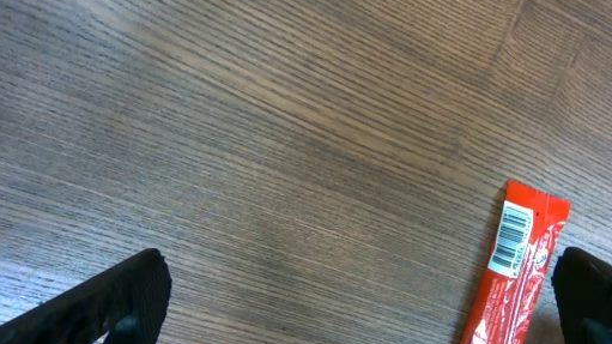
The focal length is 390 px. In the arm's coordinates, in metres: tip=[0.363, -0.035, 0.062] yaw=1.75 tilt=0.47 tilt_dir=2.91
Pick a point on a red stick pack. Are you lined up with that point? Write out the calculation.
Red stick pack: at (534, 213)
Going straight down, the gripper lands at: (328, 206)
Error right in the picture ≈ 0.097 m
Error up in the picture ≈ -0.006 m
Picture right, in the arm's axes = (cos(yaw), sin(yaw)) = (cos(1.75), sin(1.75)) = (-0.178, 0.984)
Picture up, in the arm's axes = (-sin(yaw), cos(yaw)) = (-0.984, -0.178)
Move = error right × picture right + error up × picture up = 0.097 × (-0.178, 0.984) + (-0.006) × (-0.984, -0.178) = (-0.011, 0.097) m
Target = tip + move = (0.363, -0.035) + (-0.011, 0.097) = (0.352, 0.062) m
Length of the move = √((-0.011)² + 0.097²) = 0.098 m
Lined up (within 0.02 m)? 0.098 ≥ 0.02, so no
